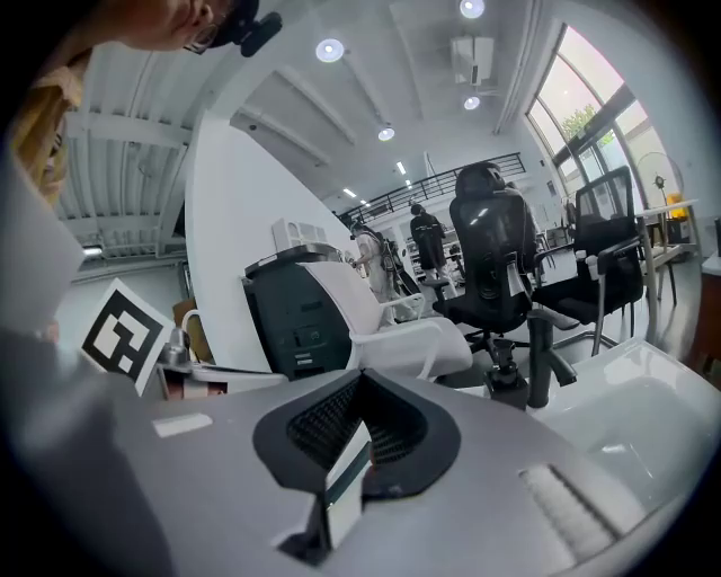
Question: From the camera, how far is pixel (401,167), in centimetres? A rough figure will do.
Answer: approx. 506 cm

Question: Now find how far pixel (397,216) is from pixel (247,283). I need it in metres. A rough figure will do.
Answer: approx. 5.33 m

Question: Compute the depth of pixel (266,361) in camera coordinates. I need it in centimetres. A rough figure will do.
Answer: approx. 90 cm

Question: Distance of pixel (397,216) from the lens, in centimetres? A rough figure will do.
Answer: approx. 538 cm

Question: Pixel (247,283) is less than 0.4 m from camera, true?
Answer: no

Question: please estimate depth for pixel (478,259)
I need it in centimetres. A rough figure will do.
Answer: approx. 71 cm

